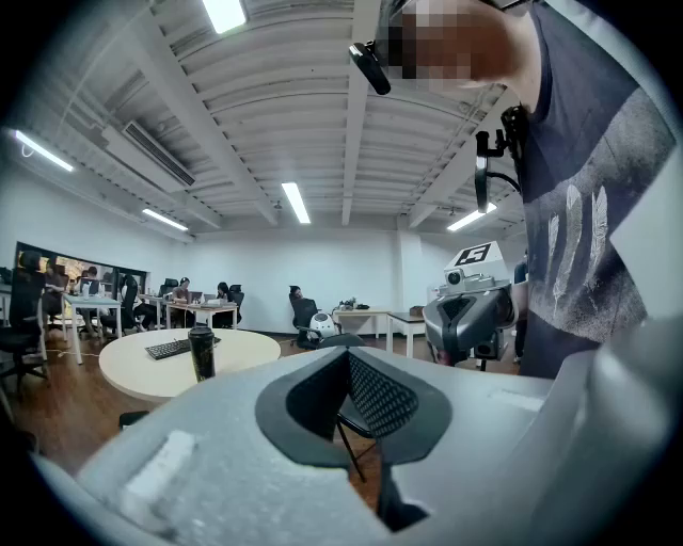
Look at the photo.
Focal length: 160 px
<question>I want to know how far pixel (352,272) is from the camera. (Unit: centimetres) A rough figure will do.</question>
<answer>367cm</answer>
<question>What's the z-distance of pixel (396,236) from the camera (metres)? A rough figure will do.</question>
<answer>3.83m</answer>
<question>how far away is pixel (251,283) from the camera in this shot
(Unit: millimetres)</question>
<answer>3501mm</answer>
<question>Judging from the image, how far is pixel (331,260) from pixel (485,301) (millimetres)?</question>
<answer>3565mm</answer>
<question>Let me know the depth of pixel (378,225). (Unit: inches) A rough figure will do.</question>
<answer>150in</answer>
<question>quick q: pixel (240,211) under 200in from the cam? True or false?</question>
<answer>true</answer>
